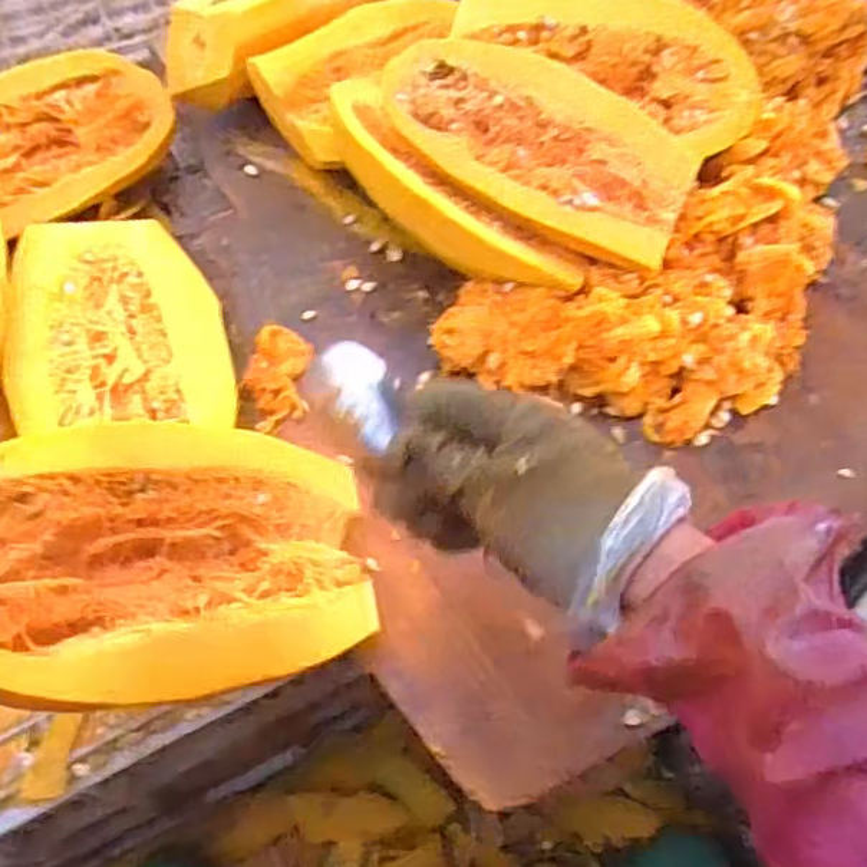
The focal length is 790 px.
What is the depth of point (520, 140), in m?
0.49
